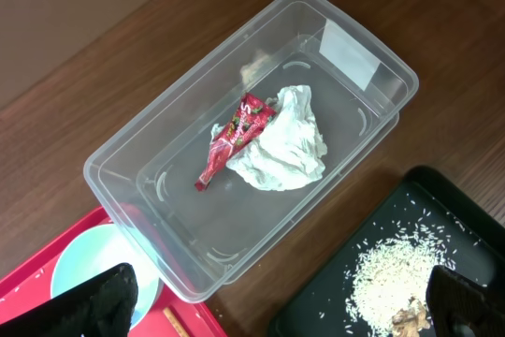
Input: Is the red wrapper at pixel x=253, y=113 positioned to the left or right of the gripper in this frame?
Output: left
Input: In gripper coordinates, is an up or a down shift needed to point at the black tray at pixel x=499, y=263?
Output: down
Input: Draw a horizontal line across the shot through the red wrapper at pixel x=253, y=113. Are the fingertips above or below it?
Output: below
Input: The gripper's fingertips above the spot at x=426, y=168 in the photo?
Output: no
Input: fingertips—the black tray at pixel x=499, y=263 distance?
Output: 38.3 cm
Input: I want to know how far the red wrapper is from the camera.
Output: 38.0 cm
